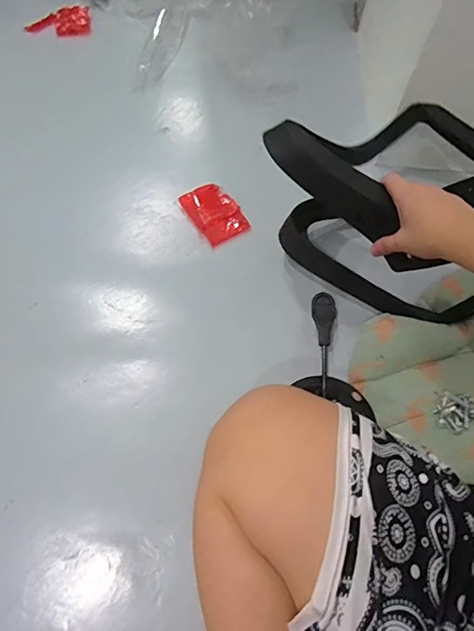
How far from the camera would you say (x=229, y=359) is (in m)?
0.659

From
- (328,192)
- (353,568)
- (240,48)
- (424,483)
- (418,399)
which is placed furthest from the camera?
(240,48)

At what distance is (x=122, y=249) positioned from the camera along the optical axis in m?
0.975

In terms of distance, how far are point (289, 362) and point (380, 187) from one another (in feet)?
0.841

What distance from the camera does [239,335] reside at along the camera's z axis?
664mm

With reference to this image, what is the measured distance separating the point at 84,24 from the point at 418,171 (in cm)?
72.9

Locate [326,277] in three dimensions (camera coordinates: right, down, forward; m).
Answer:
(0.124, -0.053, 0.626)

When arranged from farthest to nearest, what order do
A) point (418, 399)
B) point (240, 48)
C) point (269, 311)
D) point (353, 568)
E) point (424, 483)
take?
point (240, 48), point (269, 311), point (418, 399), point (424, 483), point (353, 568)

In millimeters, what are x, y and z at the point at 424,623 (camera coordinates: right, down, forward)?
(132, 217, 318)

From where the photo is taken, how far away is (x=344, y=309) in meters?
0.645

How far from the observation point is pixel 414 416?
0.556 m

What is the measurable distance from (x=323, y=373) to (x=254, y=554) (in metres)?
0.270

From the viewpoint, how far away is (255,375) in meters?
0.639

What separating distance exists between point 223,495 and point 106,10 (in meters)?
1.009

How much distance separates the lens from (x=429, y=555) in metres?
0.335

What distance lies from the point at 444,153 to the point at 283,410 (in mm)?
555

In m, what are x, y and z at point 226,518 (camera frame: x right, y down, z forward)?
(-0.009, 0.169, 0.378)

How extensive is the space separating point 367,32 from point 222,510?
90.5cm

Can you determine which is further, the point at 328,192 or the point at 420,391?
the point at 420,391

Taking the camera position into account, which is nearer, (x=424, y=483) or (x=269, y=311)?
(x=424, y=483)

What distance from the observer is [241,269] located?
67.0cm

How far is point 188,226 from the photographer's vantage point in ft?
2.293

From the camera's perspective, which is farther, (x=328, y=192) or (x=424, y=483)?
(x=328, y=192)
